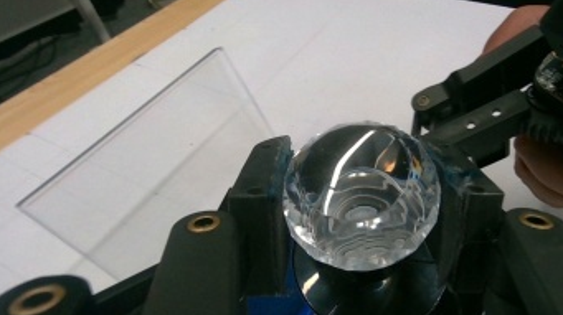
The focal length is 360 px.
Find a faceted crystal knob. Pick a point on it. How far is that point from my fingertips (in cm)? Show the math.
Where the fingertips would meet: pixel (349, 174), depth ≈ 10.8 cm
Faceted crystal knob: pixel (360, 202), depth ≈ 8.7 cm
Ahead = object depth − fingertip depth = 8.7 − 10.8 = -2.1 cm
Right of the fingertips ≈ 0.2 cm
Down from the fingertips ≈ 0.8 cm
Straight-line distance = √(ahead² + right² + down²) = √((-2.1)² + 0.2² + 0.8²) = 2.3 cm
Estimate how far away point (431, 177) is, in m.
0.093
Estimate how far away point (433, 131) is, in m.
0.147
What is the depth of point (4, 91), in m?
1.435
